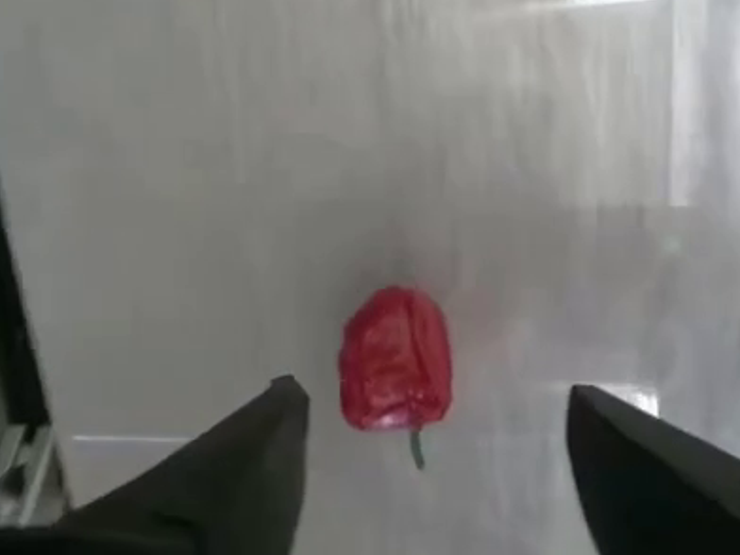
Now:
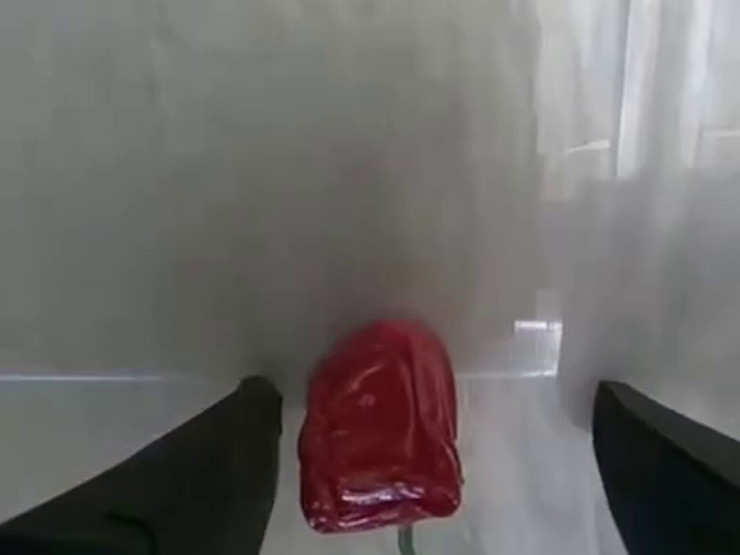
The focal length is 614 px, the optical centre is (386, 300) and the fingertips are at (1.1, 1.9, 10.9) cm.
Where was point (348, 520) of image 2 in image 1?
[373, 417]
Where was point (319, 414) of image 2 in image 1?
[353, 343]
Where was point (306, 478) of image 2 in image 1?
[344, 385]
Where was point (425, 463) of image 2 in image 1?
[425, 376]
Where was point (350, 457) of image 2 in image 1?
[374, 372]
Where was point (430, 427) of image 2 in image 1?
[422, 354]
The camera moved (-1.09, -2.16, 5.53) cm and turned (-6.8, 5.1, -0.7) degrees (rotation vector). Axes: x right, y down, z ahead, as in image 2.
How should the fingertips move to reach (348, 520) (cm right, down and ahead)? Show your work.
Same point in image 1: (373, 417)
Lens distortion: small
Corrected for the turn = (373, 417) rotated by (6.8, -5.1, 0.7) degrees = (318, 343)
Disparity in y = 343 - 520 = -177 px
Pixels from centre = 343 - 300 = 43 px
Depth = (focal length * move down - pixels from centre * move ahead) / disparity = (614 * (-2.16) - 43 * 5.53) / (-177) = (-1326.24 - 237.79) / (-177) = -1564.03 / (-177) = 8.8 cm
Right of the camera = (x - centre x) * depth / focal length = (348 - 386) * 8.8 / 614 = -0.5 cm
Down from the camera = (y - centre y) * depth / focal length = (520 - 300) * 8.8 / 614 = 3.2 cm
From the fingertips = (right, down, depth) - fingertips = (-0.5, 3.2, 8.8) - (1.1, 1.9, 10.9) = (-1.6, 1.3, -2.1) cm
Between the fingers? yes
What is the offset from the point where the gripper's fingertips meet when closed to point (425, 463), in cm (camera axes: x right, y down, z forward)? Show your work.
Same point in image 1: (425, 376)
Lens distortion: small
Corrected for the turn = (425, 376) rotated by (6.8, -5.1, 0.7) degrees = (370, 303)
Disparity in y = 303 - 463 = -160 px
Pixels from centre = 303 - 300 = 3 px
Depth = (focal length * move down - pixels from centre * move ahead) / disparity = (614 * (-2.16) - 3 * 5.53) / (-160) = (-1326.24 - 16.59) / (-160) = -1342.83 / (-160) = 8.4 cm
Right of the camera = (x - centre x) * depth / focal length = (425 - 386) * 8.4 / 614 = 0.5 cm
Down from the camera = (y - centre y) * depth / focal length = (463 - 300) * 8.4 / 614 = 2.2 cm
From the fingertips = (right, down, depth) - fingertips = (0.5, 2.2, 8.4) - (1.1, 1.9, 10.9) = (-0.6, 0.3, -2.5) cm
Between the fingers? yes
